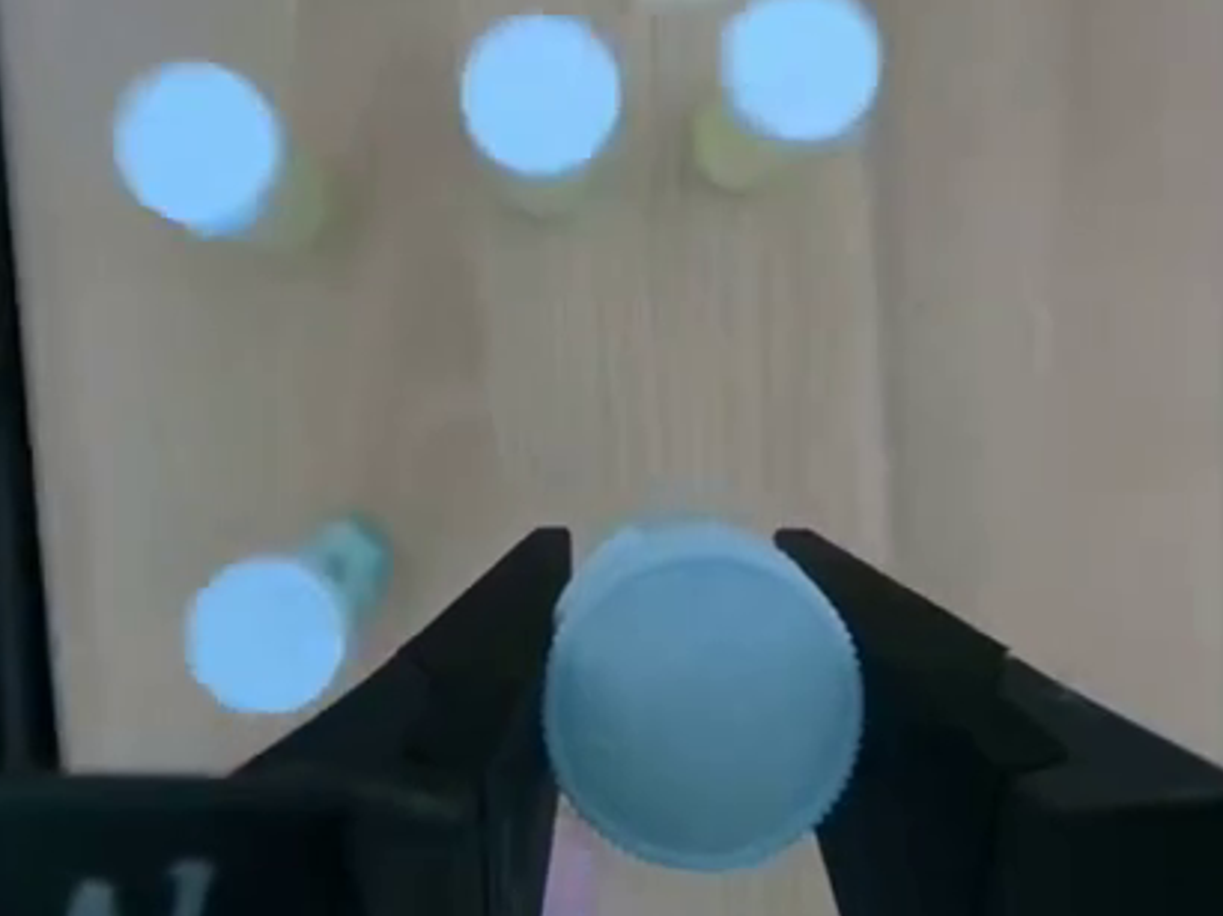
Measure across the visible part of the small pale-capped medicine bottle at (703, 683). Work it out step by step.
Actual span ≈ 2.7 cm
Edge pixels: (703, 523), (703, 872)
Span in pixels = 872 − 523 = 349 px
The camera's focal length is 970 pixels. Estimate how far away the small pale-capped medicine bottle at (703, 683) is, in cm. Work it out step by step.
Depth = focal length × actual span ÷ span in pixels = 970 × 2.7 ÷ 349 = 7.5 cm
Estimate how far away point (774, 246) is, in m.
0.221
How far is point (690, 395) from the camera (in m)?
0.222
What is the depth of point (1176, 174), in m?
0.268
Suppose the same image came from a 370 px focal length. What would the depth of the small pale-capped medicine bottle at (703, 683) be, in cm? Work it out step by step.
Depth = focal length × actual span ÷ span in pixels = 370 × 2.7 ÷ 349 = 2.9 cm
